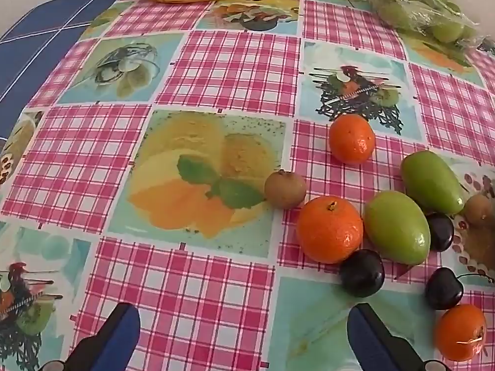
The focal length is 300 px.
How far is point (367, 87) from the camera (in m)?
0.251
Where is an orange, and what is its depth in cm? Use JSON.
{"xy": [329, 228], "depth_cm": 16.3}
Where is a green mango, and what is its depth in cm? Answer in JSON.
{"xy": [431, 182], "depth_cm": 17.9}
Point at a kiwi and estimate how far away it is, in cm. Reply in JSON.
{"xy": [285, 188], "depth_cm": 18.6}
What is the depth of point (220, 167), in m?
0.219
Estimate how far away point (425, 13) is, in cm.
25.5
